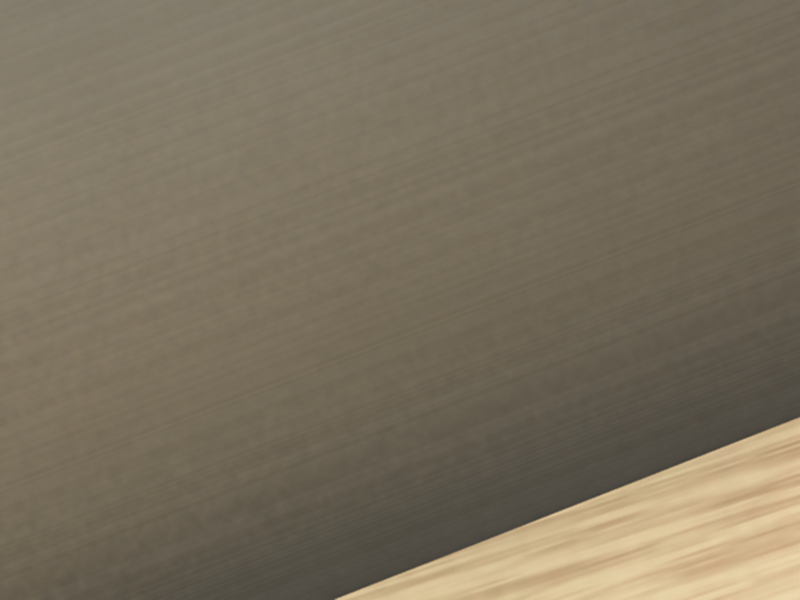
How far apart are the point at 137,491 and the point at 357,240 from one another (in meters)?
0.08

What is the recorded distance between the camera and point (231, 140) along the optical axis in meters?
0.32

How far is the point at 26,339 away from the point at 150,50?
2.73 inches

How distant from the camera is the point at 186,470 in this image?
0.37 meters

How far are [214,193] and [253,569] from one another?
105 millimetres

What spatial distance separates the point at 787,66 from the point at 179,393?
0.485ft

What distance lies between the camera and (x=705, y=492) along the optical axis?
0.40 m

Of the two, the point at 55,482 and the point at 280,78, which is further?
the point at 55,482

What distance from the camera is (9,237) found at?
322 millimetres

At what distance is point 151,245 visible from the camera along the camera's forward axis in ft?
1.09

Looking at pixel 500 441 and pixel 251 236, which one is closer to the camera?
pixel 251 236

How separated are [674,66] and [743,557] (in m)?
0.12

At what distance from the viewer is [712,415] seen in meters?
0.40

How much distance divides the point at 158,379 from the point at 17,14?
89mm

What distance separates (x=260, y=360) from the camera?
13.97 inches

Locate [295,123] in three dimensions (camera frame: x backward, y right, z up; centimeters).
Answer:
(-32.4, -2.1, 3.5)

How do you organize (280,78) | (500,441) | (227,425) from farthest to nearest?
(500,441) → (227,425) → (280,78)

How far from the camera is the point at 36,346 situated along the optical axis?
338 millimetres

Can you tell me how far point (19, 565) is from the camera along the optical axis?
0.37m

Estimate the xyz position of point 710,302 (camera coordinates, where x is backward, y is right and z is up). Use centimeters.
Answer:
(-37.8, 7.2, -0.1)

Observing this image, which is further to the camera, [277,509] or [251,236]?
[277,509]

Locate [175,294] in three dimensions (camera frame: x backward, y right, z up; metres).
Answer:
(-0.340, -0.047, 0.001)

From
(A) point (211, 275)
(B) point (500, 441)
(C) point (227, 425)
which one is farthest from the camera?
(B) point (500, 441)
